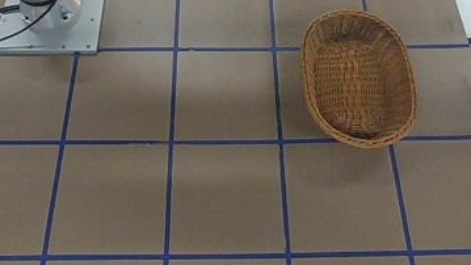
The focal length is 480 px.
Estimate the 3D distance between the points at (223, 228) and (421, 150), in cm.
46.3
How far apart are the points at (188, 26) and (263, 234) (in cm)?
53.5
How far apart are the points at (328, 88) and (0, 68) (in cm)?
78.0
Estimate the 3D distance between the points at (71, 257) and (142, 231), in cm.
14.5
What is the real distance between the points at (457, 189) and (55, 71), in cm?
93.6
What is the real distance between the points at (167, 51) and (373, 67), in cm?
49.5
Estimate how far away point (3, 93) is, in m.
1.12
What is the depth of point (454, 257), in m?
0.94
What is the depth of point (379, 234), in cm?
96.3
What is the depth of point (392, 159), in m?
1.04
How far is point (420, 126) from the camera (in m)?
1.08
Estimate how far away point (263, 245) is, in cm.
95.5
